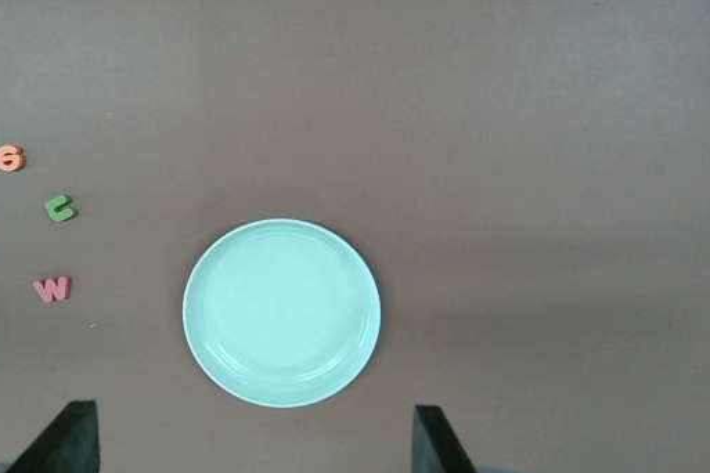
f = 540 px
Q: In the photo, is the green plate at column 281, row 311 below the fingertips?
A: No.
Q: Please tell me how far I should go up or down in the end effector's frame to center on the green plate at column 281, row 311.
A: Down 7.8 cm.
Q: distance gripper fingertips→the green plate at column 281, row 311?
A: ~39.2 cm.
